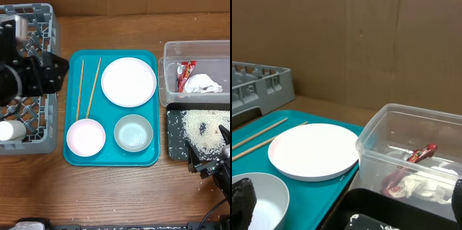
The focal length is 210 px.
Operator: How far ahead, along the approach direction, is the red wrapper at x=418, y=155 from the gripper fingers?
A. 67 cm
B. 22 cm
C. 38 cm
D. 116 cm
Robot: B
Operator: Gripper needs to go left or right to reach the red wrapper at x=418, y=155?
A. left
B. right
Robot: B
